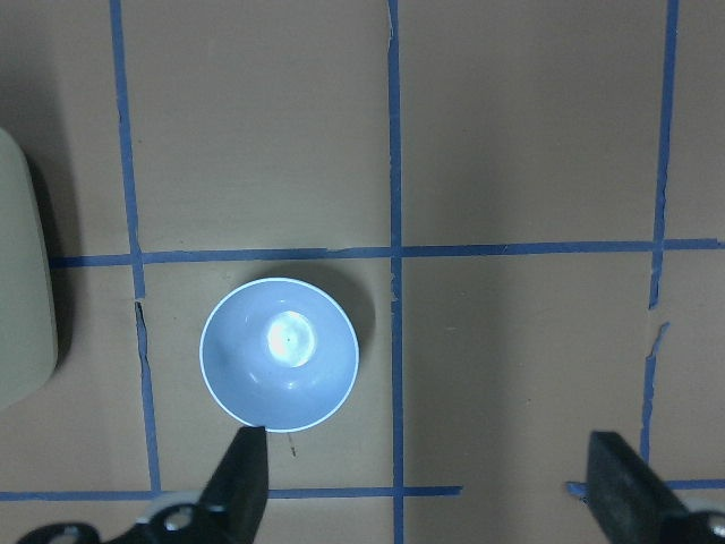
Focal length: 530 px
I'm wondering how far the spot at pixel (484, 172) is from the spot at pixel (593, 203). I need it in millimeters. roughly 102 millimeters
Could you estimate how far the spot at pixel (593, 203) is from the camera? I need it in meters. About 0.477 meters.
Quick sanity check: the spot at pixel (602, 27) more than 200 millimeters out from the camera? Yes
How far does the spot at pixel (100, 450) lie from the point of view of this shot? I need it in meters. Approximately 0.530 meters.
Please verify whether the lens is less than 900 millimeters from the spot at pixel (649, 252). Yes
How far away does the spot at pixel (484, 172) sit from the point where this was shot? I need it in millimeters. Around 474 millimeters.
